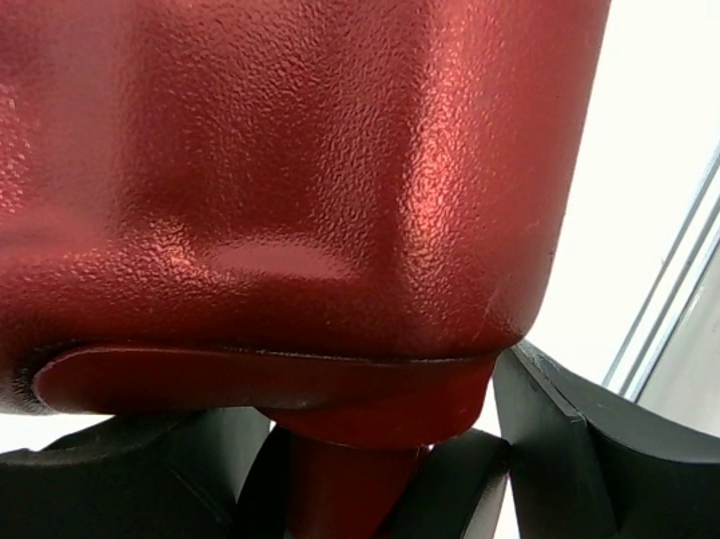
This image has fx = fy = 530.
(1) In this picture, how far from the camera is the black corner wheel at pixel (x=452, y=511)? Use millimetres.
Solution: About 94 millimetres.
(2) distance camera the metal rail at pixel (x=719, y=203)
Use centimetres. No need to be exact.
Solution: The metal rail at pixel (x=719, y=203) sits about 34 centimetres away.
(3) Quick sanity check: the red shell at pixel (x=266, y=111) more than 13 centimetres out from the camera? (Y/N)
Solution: N
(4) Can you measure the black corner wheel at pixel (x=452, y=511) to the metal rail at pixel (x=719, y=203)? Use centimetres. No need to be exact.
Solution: It's about 34 centimetres.
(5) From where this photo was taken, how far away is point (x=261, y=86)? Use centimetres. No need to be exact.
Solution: Roughly 6 centimetres from the viewpoint.
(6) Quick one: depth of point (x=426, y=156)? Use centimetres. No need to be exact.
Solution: Its depth is about 7 centimetres.
